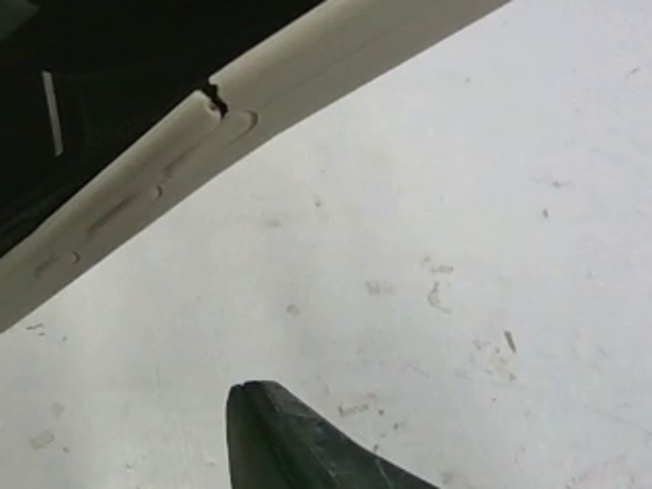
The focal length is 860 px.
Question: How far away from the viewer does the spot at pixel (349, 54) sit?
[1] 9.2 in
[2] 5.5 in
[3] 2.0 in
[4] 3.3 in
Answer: 4

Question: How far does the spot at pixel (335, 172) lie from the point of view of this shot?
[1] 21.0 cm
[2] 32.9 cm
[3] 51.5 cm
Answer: 3

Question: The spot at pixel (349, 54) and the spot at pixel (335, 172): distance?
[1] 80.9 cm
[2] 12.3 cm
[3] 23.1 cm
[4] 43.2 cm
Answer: 4

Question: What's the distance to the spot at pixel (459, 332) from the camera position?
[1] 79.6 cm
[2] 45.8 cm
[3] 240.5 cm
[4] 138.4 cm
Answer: 2

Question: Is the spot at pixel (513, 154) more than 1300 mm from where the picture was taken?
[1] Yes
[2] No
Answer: 2

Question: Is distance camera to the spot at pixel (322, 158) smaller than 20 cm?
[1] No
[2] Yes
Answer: 1

